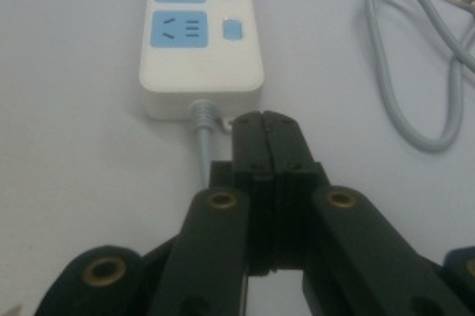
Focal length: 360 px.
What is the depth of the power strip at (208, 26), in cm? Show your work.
True size: about 7.0 cm
Endpoints: (144, 26), (255, 26)
Size in pixels = 255 - 144 = 111 px
Depth = focal length * true size / size in pixels = 360 * 7.0 / 111 = 22.7 cm
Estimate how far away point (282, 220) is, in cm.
7.9
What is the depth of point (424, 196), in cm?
20.1
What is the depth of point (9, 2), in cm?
27.1
